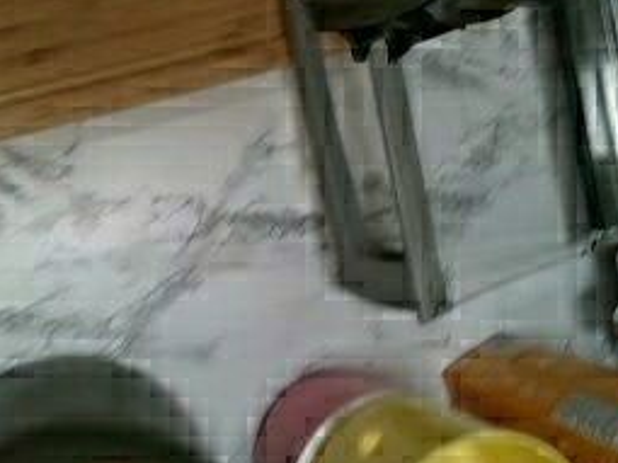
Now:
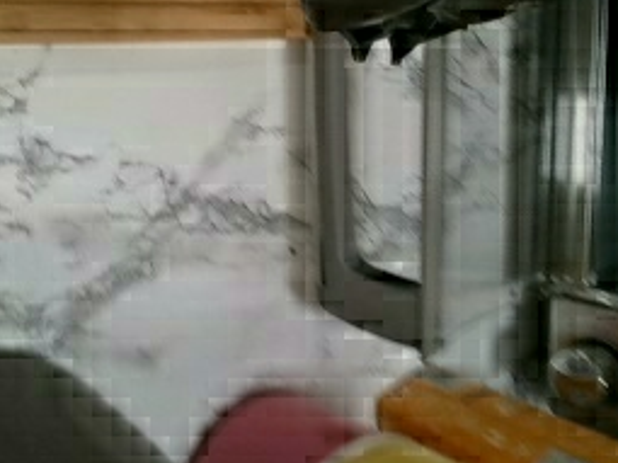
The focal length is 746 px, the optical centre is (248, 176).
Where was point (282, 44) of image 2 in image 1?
[275, 73]
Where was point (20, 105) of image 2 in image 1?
[66, 171]
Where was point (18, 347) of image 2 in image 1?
[93, 355]
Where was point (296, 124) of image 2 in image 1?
[307, 136]
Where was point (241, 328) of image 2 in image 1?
[288, 319]
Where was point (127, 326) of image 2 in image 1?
[183, 328]
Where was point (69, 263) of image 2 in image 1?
[124, 283]
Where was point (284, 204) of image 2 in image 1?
[308, 207]
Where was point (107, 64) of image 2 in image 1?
[127, 125]
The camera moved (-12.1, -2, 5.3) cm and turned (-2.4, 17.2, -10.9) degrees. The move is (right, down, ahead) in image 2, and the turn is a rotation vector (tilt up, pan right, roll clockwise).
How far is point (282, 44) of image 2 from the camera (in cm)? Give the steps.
Same point in image 1: (275, 73)
Lens distortion: small
Without the rotation = (275, 73) rotated by (2.4, -17.2, 10.9) degrees = (70, 23)
Disparity in x = 70 − 282 = -212 px
Pixels from centre = 70 − 248 = -178 px
Depth = (focal length × move right − pixels from centre × move ahead) / disparity = (746 × (-12.1) − (-178) × 5.3) / (-212) = (-9026.6 − (-943.4)) / (-212) = -8083.2 / (-212) = 38.1 cm
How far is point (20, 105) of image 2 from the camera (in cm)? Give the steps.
Same point in image 1: (66, 171)
Lens distortion: small
Without the rotation = (66, 171) rotated by (2.4, -17.2, 10.9) degrees = (-190, 75)
Disparity in x = -190 − 20 = -210 px
Pixels from centre = -190 − 248 = -438 px
Depth = (focal length × move right − pixels from centre × move ahead) / disparity = (746 × (-12.1) − (-438) × 5.3) / (-210) = (-9026.6 − (-2321.4)) / (-210) = -6705.2 / (-210) = 31.9 cm
